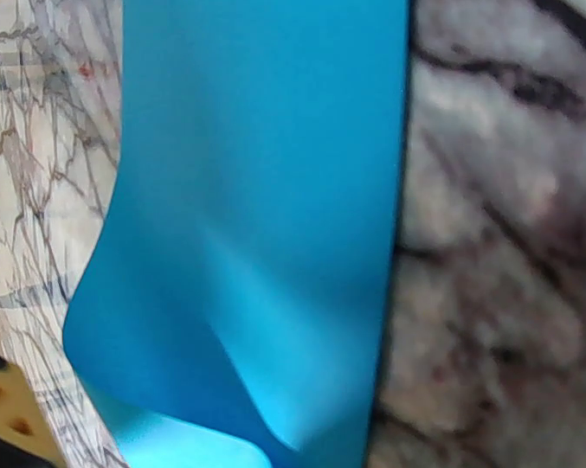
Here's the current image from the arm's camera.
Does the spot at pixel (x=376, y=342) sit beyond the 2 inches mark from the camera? yes
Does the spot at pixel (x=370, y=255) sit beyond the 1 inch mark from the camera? yes
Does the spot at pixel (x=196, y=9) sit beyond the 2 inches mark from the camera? yes
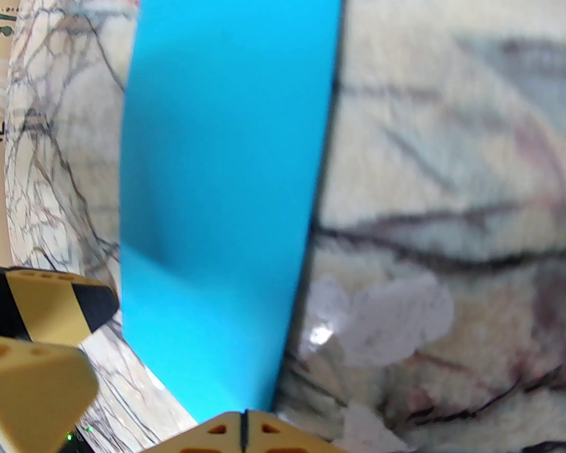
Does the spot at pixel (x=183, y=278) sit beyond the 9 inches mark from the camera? no
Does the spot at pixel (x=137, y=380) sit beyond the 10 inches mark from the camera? no
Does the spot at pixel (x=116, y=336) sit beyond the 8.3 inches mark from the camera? no
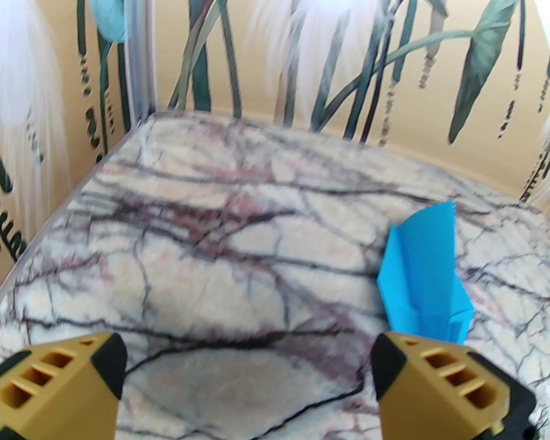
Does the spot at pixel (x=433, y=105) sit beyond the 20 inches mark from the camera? no
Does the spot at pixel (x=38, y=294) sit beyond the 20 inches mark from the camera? no
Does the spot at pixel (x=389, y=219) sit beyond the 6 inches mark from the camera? yes
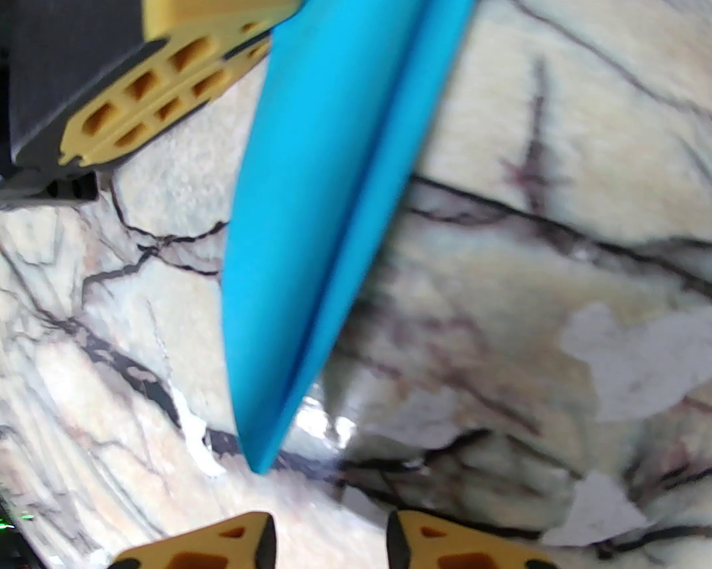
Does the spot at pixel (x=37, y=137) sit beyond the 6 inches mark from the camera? no
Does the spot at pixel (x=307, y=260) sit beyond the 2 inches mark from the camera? yes
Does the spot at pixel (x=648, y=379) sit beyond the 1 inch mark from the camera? yes
